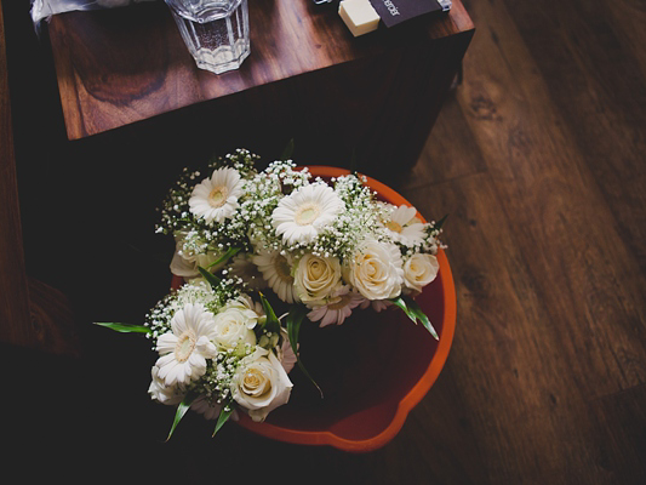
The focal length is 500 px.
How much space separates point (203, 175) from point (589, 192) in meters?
1.14

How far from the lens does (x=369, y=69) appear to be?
95 cm

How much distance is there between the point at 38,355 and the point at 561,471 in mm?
1258

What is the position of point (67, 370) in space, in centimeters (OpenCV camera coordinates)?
(-62, 31, 122)

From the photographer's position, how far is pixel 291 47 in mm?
925

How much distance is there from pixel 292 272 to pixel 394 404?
1.23 feet

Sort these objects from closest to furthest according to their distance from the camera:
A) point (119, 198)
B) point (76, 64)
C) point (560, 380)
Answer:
point (76, 64) → point (119, 198) → point (560, 380)

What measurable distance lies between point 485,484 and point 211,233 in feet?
3.12

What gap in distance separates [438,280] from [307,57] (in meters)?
0.49

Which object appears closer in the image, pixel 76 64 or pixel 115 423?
pixel 76 64

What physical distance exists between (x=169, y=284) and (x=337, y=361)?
21.5 inches

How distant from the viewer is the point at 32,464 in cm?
121

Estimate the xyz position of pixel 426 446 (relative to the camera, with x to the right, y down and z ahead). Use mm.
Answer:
(258, 512, 1268)

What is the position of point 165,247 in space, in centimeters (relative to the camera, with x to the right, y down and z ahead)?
(-42, 1, 132)

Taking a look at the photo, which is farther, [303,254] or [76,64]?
[76,64]

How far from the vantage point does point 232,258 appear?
84cm

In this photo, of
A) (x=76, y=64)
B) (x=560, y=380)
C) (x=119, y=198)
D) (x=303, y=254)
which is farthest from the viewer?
(x=560, y=380)

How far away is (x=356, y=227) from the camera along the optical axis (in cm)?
74

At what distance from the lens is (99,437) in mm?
1240

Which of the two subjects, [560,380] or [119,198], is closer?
[119,198]

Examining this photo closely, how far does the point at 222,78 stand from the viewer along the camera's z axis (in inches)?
35.4

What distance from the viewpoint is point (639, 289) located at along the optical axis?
143cm

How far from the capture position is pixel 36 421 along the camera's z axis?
1230 mm
